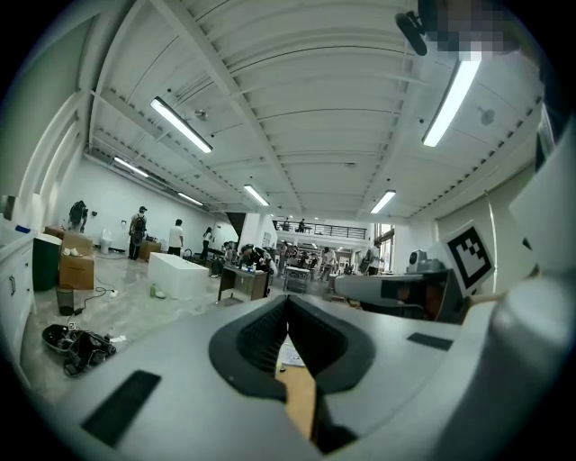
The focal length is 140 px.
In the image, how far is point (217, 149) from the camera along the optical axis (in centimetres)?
224.6

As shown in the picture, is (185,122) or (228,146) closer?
(185,122)

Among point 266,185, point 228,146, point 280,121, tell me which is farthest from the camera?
point 266,185

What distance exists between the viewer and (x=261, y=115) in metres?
1.495

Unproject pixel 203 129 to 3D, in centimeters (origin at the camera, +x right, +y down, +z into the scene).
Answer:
(-133.9, -164.0, 172.4)

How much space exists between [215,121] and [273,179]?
69.58 inches

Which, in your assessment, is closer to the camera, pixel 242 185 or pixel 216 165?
pixel 216 165

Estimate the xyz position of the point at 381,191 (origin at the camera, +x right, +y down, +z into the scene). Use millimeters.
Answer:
(2188, -871, 2685)

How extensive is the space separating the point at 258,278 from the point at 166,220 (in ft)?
13.865

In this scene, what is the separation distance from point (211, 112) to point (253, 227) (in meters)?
3.804

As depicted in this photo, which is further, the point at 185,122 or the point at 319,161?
the point at 319,161

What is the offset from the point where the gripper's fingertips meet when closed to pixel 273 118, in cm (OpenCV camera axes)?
(-17.7, -154.5, 141.4)

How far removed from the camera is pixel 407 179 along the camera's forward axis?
80.71 inches

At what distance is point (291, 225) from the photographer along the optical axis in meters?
5.066

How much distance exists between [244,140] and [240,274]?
2.425 metres

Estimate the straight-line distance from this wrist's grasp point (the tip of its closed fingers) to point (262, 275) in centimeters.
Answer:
251.8

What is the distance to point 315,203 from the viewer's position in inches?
159.70

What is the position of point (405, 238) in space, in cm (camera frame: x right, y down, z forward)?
(409.9, 30.8, 376.6)

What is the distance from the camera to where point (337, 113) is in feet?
4.234

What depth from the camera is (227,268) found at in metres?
2.450

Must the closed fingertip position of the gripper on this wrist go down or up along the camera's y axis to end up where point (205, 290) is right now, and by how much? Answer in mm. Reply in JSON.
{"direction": "down", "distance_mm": 1234}

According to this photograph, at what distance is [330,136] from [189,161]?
113.10 inches

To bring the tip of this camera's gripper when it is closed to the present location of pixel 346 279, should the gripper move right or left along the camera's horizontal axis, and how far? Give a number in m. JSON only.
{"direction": "right", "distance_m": 0.069}

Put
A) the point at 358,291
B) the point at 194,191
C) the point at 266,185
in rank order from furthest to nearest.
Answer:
the point at 194,191 > the point at 266,185 > the point at 358,291

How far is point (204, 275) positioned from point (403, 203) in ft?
16.586

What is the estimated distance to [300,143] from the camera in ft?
6.286

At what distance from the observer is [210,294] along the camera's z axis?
251.2cm
